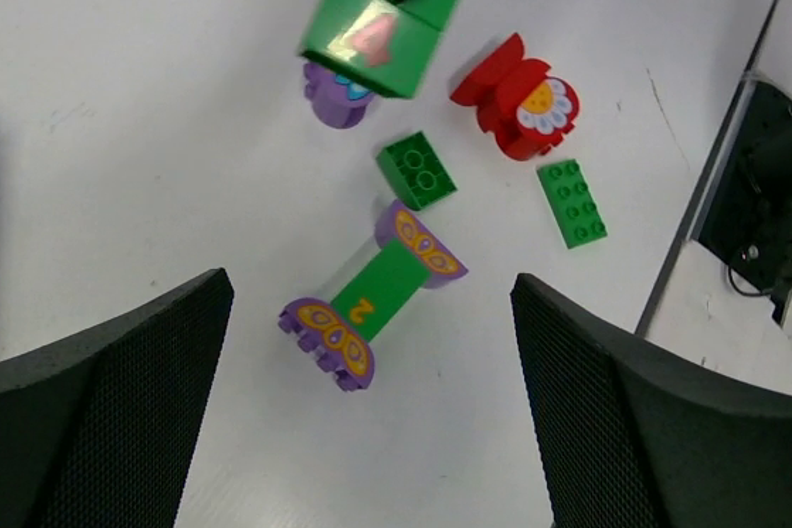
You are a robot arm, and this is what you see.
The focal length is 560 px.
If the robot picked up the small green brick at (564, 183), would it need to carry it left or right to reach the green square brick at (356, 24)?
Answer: Left
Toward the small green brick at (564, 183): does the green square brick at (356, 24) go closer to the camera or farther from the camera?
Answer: Farther
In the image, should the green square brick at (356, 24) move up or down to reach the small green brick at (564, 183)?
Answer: Down
